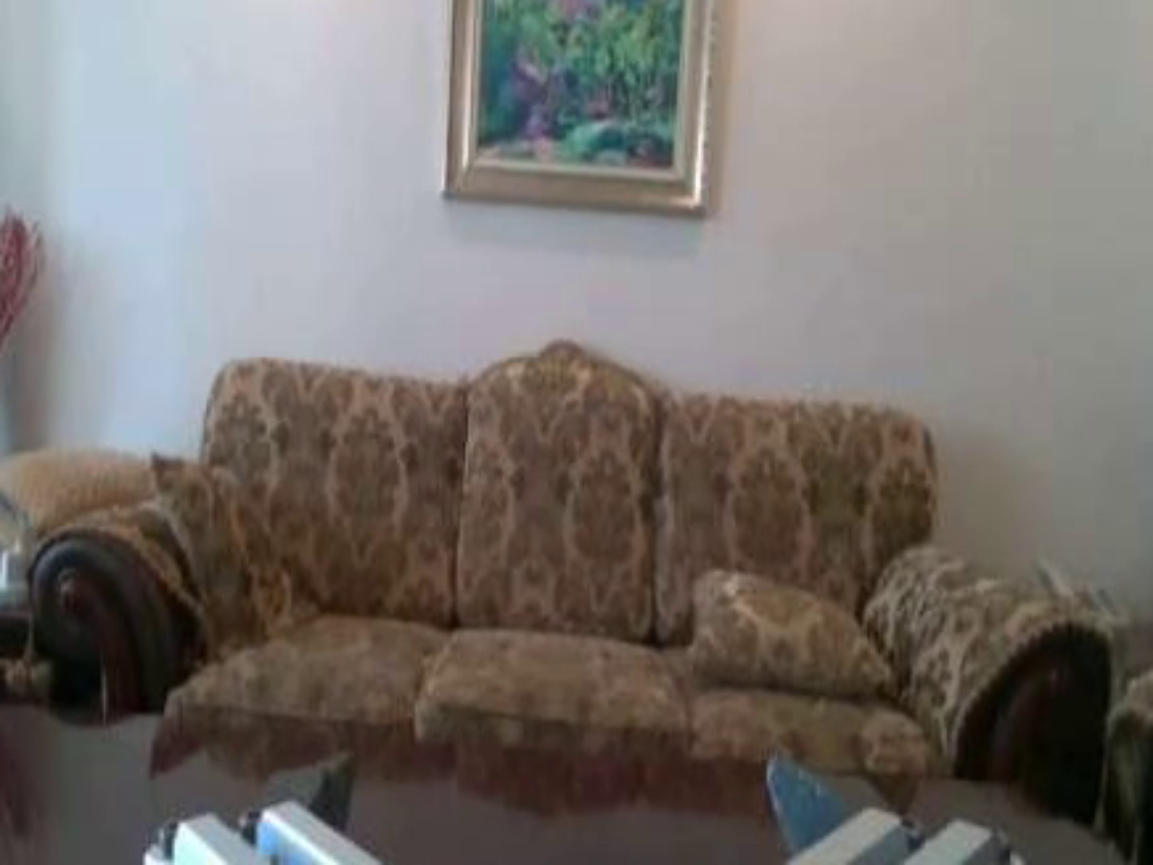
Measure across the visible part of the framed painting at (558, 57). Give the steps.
Real size ≈ 77.6 cm
Edges: (453, 52), (711, 65)
Apparent size = √((711 − 453)² + (65 − 52)²) = 258 px
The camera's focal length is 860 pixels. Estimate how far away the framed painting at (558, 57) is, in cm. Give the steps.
Distance = focal length × real size ÷ apparent size = 860 × 77.6 ÷ 258 = 258.7 cm
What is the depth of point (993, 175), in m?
2.551
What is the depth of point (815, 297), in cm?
260.2
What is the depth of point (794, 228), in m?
2.595
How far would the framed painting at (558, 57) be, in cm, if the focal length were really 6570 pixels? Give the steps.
Distance = focal length × real size ÷ apparent size = 6570 × 77.6 ÷ 258 = 1976.1 cm
